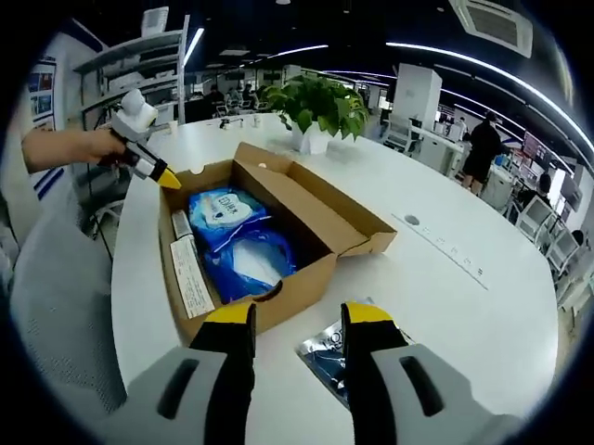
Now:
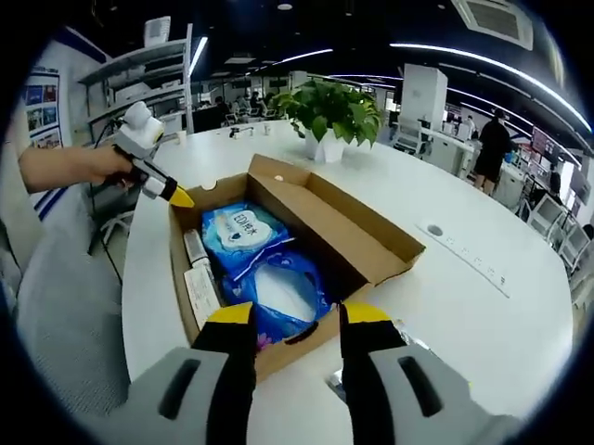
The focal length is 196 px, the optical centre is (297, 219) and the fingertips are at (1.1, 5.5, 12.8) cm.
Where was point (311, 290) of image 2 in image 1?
[282, 261]
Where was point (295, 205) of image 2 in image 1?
[275, 189]
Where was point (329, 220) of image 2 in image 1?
[306, 203]
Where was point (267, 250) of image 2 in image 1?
[246, 226]
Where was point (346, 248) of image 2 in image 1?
[317, 226]
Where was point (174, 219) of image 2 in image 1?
[163, 201]
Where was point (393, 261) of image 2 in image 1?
[358, 237]
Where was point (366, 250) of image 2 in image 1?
[337, 230]
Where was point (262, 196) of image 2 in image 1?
[245, 180]
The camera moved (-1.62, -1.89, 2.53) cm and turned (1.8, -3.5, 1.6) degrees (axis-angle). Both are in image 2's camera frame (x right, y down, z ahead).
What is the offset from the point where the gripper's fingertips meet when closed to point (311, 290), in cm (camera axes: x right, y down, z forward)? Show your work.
Same point in image 1: (282, 261)
Lens distortion: too large to triangulate
Depth by eye ~ 19.3 cm
Right of the camera ~ 1.4 cm
Down from the camera ~ 7.4 cm
Offset = (right, down, depth) - fingertips = (1.4, 7.4, 19.3) - (1.1, 5.5, 12.8) = (0.3, 1.9, 6.5) cm
Would closing now pinch that exact spot? no
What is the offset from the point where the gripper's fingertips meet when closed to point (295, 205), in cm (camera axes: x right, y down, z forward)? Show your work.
Same point in image 1: (275, 189)
Lens distortion: small
With the camera's turn undone = (275, 189) rotated by (-1.8, 3.5, -1.6) degrees = (286, 196)
Shift in x = 286 - 295 = -9 px, too small to triangulate
Depth by eye ~ 28.4 cm
Right of the camera = (x - centre x) * depth / focal length = (295 - 297) * 28.4 / 196 = -0.3 cm
Down from the camera = (y - centre y) * depth / focal length = (205 - 219) * 28.4 / 196 = -2.0 cm
Offset = (right, down, depth) - fingertips = (-0.3, -2.0, 28.4) - (1.1, 5.5, 12.8) = (-1.4, -7.5, 15.6) cm
Would closing now pinch that exact spot? no
